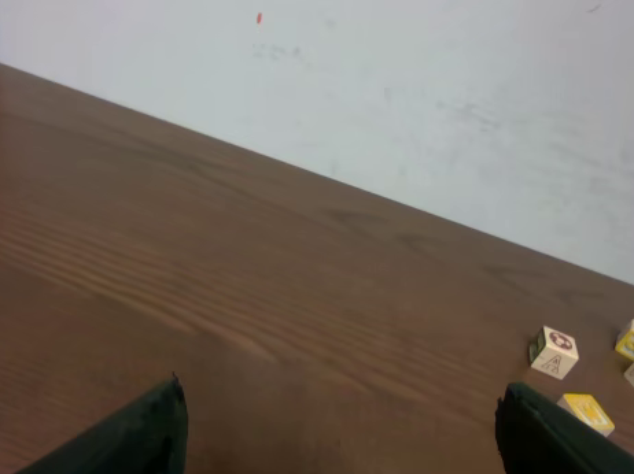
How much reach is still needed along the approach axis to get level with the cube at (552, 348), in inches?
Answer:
9.5
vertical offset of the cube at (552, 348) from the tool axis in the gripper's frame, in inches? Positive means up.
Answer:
-7.1
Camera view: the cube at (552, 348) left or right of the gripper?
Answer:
right
